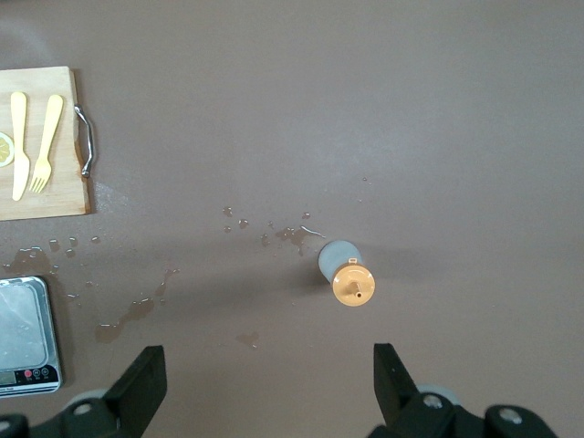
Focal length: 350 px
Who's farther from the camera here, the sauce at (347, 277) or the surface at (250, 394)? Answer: surface at (250, 394)
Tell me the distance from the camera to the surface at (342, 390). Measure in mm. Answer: 620
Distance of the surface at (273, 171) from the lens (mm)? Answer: 588
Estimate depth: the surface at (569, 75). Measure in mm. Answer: 569
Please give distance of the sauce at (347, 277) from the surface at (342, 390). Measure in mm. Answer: 291
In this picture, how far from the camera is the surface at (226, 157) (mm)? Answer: 587
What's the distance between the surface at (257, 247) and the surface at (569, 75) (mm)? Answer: 583
